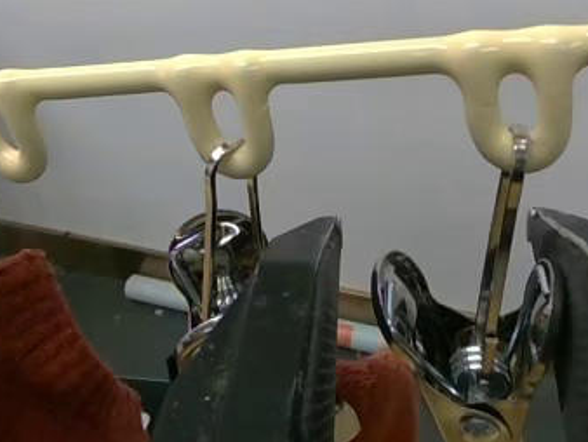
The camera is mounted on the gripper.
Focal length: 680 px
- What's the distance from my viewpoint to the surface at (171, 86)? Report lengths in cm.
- 12.1 centimeters
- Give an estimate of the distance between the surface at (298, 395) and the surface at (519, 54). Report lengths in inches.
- 2.4 inches
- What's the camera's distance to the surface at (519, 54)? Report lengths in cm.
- 9.7 centimeters
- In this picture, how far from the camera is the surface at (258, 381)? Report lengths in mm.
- 66 millimeters
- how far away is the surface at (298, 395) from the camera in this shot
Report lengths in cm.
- 6.5 centimeters
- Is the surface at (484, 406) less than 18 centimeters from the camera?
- yes
